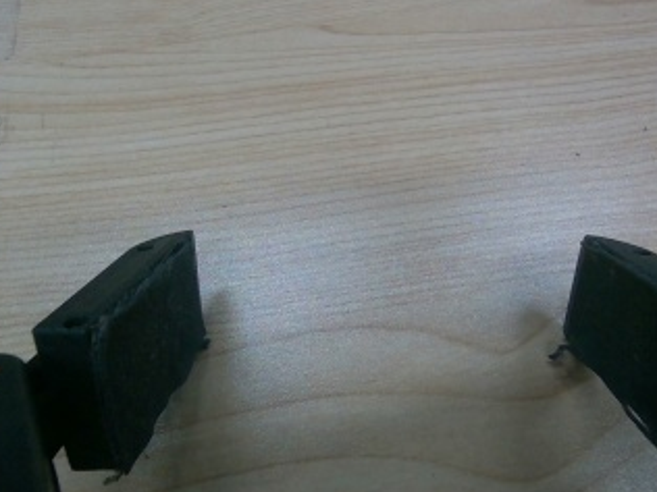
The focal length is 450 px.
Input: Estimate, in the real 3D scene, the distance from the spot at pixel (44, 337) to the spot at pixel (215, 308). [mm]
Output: 49 millimeters.
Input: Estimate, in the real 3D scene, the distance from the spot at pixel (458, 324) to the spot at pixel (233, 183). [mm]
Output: 68 millimeters.
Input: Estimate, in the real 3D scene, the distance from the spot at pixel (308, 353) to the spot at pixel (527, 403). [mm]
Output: 49 millimeters.
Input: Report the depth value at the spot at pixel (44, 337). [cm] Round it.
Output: 6 centimeters.
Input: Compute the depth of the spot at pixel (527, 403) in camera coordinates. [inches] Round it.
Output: 4 inches.
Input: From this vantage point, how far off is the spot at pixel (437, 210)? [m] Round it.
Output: 0.12 meters.
